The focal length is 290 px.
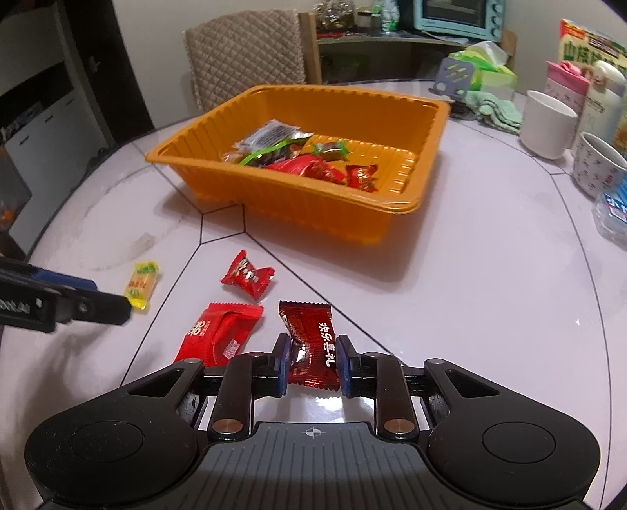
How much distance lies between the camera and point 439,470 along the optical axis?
0.138ft

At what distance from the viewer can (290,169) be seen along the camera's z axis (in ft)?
0.84

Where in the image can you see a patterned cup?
[596, 167]

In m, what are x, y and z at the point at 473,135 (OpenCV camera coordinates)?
(0.235, -0.199, 0.349)

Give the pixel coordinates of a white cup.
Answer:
(547, 124)

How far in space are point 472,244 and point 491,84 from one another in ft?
1.39

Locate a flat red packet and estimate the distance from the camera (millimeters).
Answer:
(220, 334), 173 millimeters

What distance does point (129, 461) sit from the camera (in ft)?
0.13

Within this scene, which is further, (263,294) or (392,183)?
(392,183)

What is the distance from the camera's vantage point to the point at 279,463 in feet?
0.15

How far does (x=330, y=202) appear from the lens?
20.7 centimetres

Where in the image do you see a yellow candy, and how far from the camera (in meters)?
[142, 285], 0.221 meters

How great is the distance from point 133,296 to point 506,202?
1.232 ft

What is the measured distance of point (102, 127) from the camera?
215.1 cm

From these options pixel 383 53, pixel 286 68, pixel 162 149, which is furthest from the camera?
pixel 383 53

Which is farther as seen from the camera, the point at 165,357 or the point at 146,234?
the point at 146,234

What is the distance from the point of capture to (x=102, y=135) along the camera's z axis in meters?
2.21

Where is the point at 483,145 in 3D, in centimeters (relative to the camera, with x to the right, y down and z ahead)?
(23.6, -17.5, 33.0)

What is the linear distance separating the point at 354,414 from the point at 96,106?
11.033 feet

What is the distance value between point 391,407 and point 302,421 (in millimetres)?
114

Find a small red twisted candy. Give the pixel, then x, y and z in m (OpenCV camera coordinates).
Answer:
(248,277), at (-0.047, 0.004, 0.208)

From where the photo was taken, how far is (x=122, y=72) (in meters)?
1.81

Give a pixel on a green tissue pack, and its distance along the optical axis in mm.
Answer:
[490,67], 374 mm
